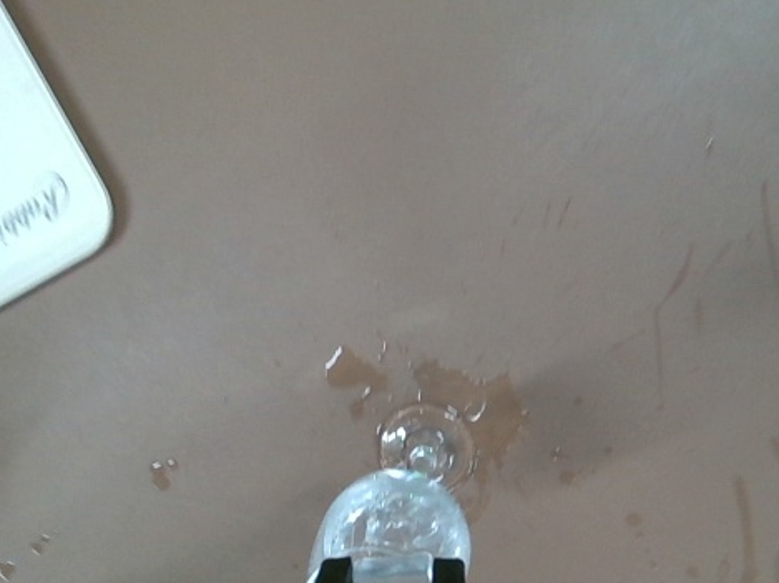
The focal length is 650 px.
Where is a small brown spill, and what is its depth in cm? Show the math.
Pixel: (347, 369)
Edges: (330, 360), (375, 390)
Span in pixels = sqrt((375 - 330)**2 + (390 - 360)**2) = 54 px
True span ~ 3.8 cm
Depth = focal length * true span / span in pixels = 650 * 3.8 / 54 = 45.7 cm
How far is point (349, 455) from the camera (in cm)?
47.3
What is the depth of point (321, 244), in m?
0.442
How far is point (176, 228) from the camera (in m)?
0.450
